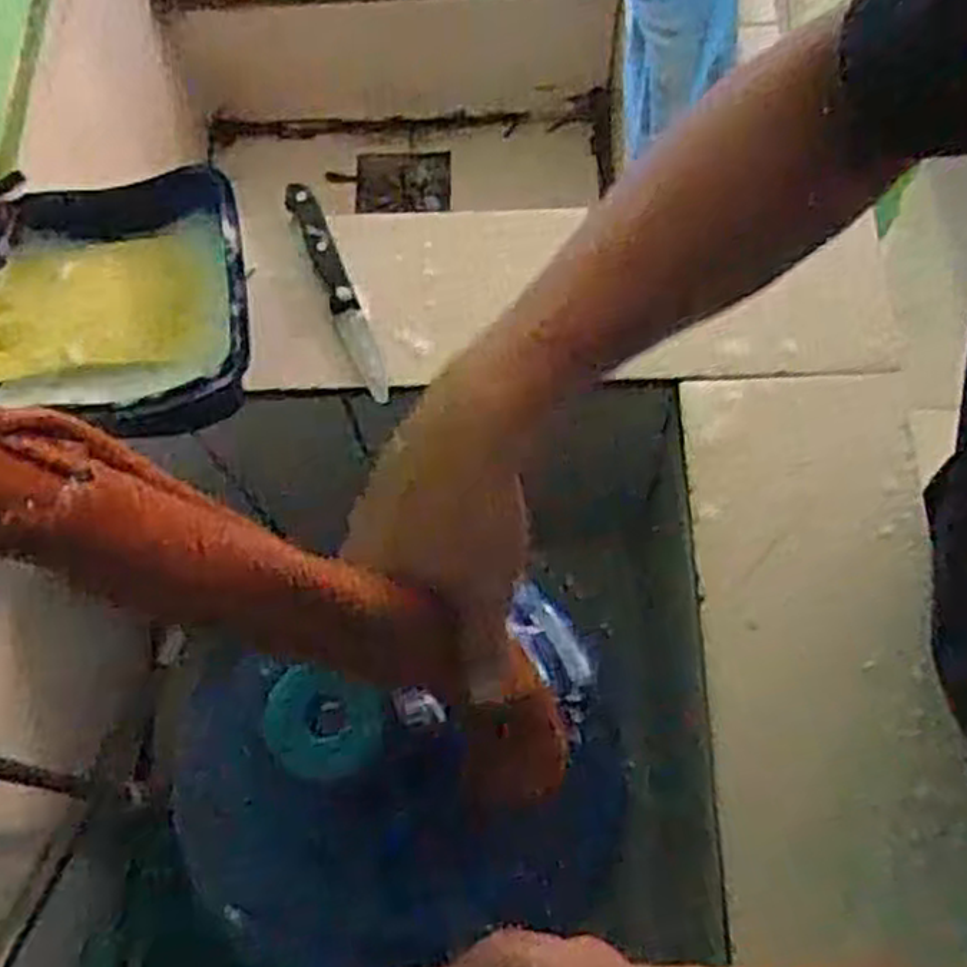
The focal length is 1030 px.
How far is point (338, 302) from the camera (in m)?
0.673
